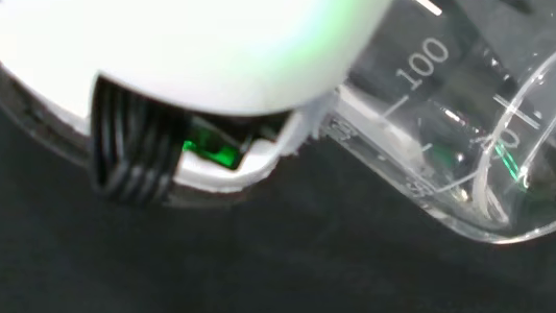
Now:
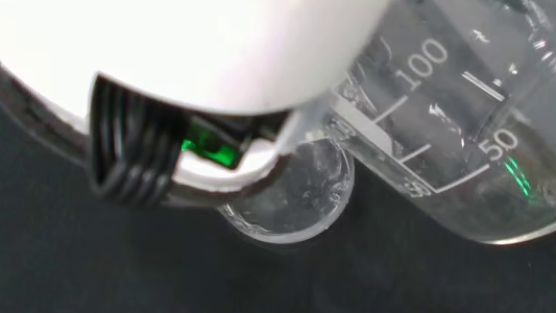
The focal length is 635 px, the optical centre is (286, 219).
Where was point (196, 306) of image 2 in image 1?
[101, 236]
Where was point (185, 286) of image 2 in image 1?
[87, 213]
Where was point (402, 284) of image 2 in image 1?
[341, 212]
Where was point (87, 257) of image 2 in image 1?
out of view
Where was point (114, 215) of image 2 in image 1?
out of view
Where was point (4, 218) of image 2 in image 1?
out of view
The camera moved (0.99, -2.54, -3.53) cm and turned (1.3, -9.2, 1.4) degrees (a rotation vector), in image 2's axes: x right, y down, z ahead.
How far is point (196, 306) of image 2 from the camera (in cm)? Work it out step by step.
Match in image 1: (101, 236)
Lens distortion: small
Without the rotation = (101, 236) rotated by (-1.3, 9.2, -1.4) degrees = (208, 253)
Parallax in y = 253 - 306 = -53 px
Pixels from centre = 253 - 219 = 34 px
Depth = (focal length × move down - pixels from centre × move ahead) / parallax = (635 × (-2.54) - 34 × (-3.53)) / (-53) = (-1612.9 - (-120.02)) / (-53) = -1492.88 / (-53) = 28.2 cm
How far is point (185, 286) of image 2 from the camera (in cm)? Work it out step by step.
Match in image 1: (87, 213)
Lens distortion: small
Without the rotation = (87, 213) rotated by (-1.3, 9.2, -1.4) degrees = (195, 231)
Parallax in y = 231 - 286 = -55 px
Pixels from centre = 231 - 219 = 12 px
Depth = (focal length × move down - pixels from centre × move ahead) / parallax = (635 × (-2.54) - 12 × (-3.53)) / (-55) = (-1612.9 - (-42.36)) / (-55) = -1570.54 / (-55) = 28.6 cm
